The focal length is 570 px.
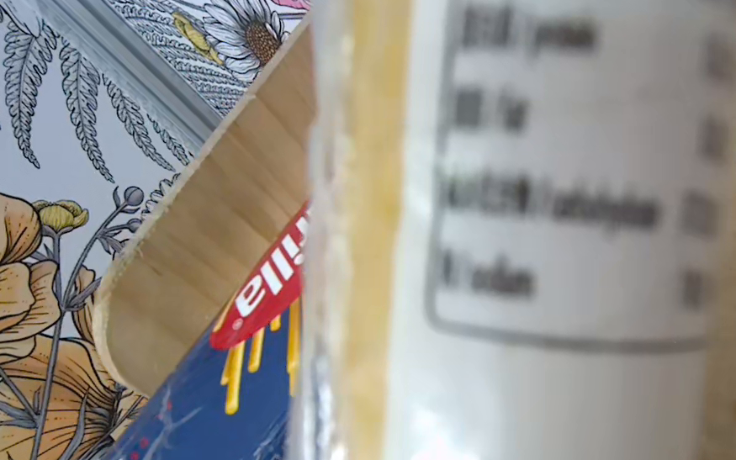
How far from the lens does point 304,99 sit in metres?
0.297

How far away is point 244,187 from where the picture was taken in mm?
277

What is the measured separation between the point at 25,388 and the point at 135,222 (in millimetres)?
185

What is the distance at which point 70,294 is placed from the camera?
0.653 meters

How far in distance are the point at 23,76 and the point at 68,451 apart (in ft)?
1.160

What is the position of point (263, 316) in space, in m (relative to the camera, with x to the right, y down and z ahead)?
(-0.028, 0.024, 0.173)

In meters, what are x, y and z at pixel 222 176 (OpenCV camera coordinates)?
(-0.061, -0.021, 0.271)

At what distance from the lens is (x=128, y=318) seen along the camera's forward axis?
0.247 metres

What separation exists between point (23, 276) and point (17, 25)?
0.230 meters

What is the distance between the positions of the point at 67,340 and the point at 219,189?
0.462m

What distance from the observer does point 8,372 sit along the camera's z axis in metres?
0.614

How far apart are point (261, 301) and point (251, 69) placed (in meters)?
0.504

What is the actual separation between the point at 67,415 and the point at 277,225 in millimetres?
475

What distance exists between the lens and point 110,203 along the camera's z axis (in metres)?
0.683

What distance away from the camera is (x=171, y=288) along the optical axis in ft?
0.844

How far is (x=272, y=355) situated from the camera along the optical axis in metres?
0.164

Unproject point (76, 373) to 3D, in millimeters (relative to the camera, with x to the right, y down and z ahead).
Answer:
(-291, 141, 650)

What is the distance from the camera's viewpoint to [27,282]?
24.78 inches
